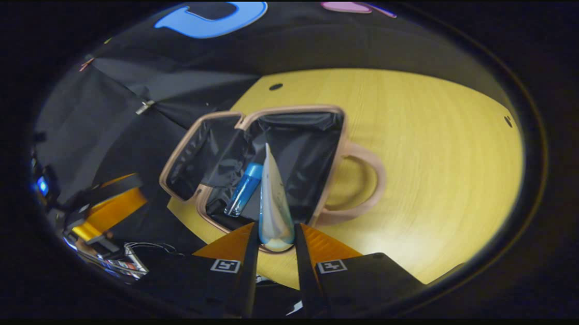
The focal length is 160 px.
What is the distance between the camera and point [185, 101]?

53.6 cm

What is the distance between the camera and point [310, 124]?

28.6 cm

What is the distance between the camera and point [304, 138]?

30.4 cm

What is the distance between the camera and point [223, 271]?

5.4 cm

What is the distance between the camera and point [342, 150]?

21.9 cm

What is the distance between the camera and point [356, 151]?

23.0 cm

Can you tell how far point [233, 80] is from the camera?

55.0 cm

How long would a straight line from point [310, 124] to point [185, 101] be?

61.0 cm

